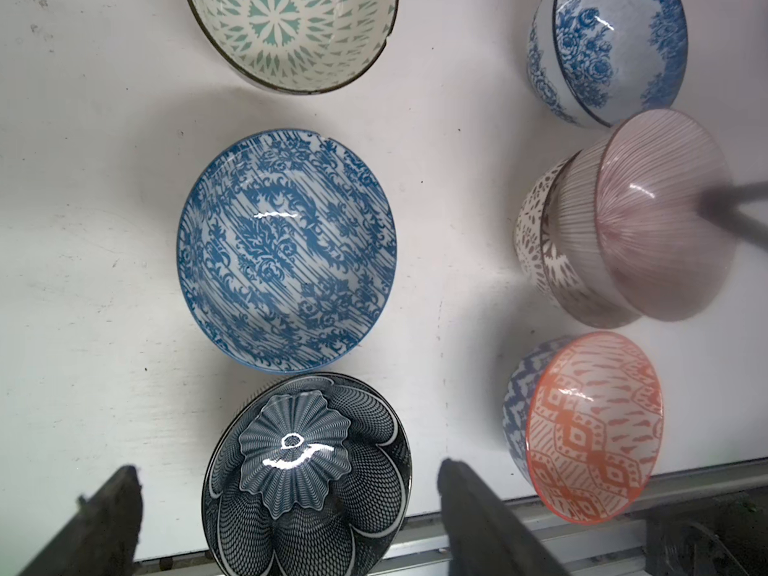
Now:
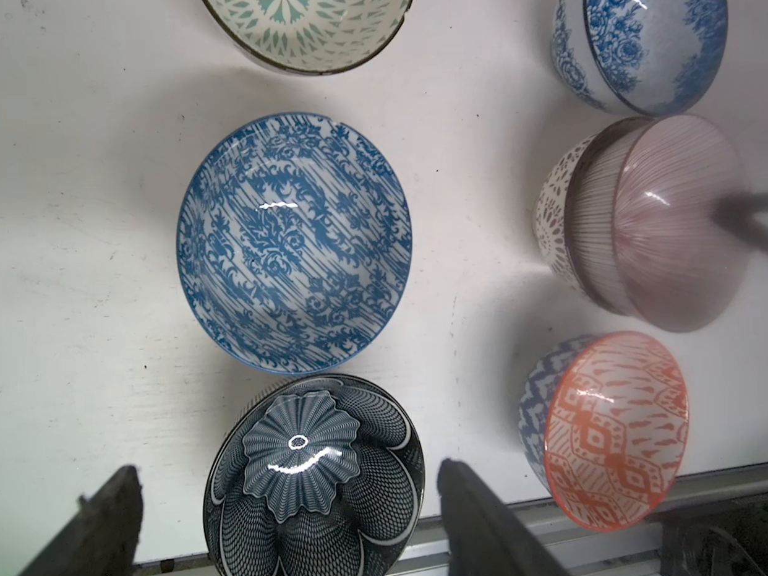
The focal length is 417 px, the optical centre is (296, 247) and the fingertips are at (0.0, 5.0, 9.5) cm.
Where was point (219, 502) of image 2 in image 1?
[217, 496]
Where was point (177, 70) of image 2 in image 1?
[176, 89]
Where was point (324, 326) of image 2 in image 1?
[315, 329]
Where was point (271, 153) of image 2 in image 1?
[265, 166]
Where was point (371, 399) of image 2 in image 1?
[361, 397]
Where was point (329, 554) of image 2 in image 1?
[322, 547]
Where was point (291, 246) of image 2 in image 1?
[284, 253]
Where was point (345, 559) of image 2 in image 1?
[337, 552]
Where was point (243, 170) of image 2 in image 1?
[239, 182]
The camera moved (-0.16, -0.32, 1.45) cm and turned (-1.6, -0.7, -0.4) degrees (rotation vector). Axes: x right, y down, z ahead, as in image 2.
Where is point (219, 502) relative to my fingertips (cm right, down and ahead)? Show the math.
Same point in image 1: (217, 496)
Lens distortion: small
Without the rotation = (217, 496) rotated by (1.6, 0.7, 0.4) degrees = (222, 479)
Parallax in y = 479 - 502 = -23 px
Pixels from centre = 479 - 247 = 232 px
Depth = (focal length · move down - pixels from centre · move ahead) / parallax = (417 · (-0.32) - 232 · 1.45) / (-23) = (-133.44 - 336.4) / (-23) = -469.84 / (-23) = 20.4 cm
Right of the camera ≈ -3.7 cm
Down from the camera ≈ 11.7 cm
Offset = (right, down, depth) - fingertips = (-3.7, 11.7, 20.4) - (0.0, 5.0, 9.5) = (-3.7, 6.7, 10.9) cm
Would the fingertips close on that exact spot? no
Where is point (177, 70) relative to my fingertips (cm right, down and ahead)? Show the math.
Same point in image 1: (176, 89)
Lens distortion: small
Without the rotation = (176, 89) rotated by (1.6, 0.7, 0.4) degrees = (181, 75)
Parallax in y = 75 - 70 = 5 px, too small to triangulate
Estimated depth ≈ 23.6 cm
Right of the camera ≈ -6.7 cm
Down from the camera ≈ -9.4 cm
Offset = (right, down, depth) - fingertips = (-6.7, -9.4, 23.6) - (0.0, 5.0, 9.5) = (-6.7, -14.4, 14.1) cm
Would the fingertips close on that exact spot? no
